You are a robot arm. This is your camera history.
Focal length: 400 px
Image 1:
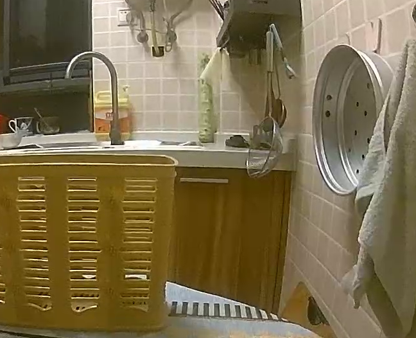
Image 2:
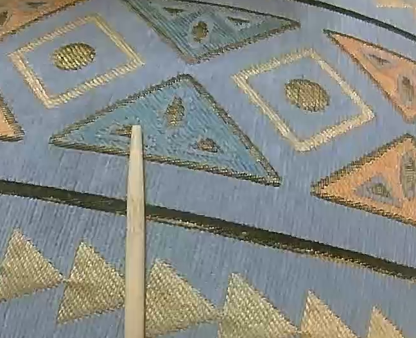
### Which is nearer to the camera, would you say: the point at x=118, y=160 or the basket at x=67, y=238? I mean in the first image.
Closer: the basket at x=67, y=238

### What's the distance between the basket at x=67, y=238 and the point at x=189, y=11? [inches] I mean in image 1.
It comes to 62.6 inches.

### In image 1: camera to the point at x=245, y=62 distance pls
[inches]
Roughly 61.2 inches.

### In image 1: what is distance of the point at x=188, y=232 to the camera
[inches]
47.6 inches.

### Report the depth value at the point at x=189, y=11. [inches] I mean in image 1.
About 66.6 inches.

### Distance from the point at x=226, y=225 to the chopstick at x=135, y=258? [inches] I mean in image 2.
Roughly 1.4 inches in a straight line.

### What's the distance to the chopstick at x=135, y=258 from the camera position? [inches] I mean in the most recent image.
The camera is 5.2 inches from the chopstick at x=135, y=258.

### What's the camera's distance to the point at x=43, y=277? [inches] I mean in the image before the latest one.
That's 12.0 inches.

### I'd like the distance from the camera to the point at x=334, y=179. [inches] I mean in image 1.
Maybe 28.7 inches.

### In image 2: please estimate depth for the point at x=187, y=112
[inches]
I'd estimate 6.3 inches.

